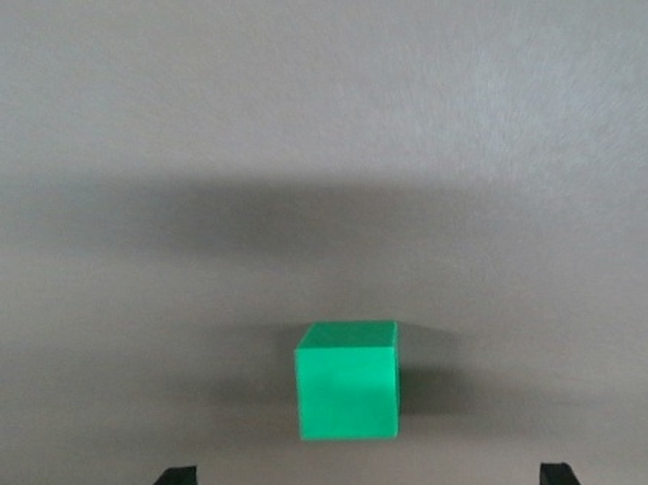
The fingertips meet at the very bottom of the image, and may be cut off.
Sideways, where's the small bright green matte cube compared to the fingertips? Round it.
left by 1 cm
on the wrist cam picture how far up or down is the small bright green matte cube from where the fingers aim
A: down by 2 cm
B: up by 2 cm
B
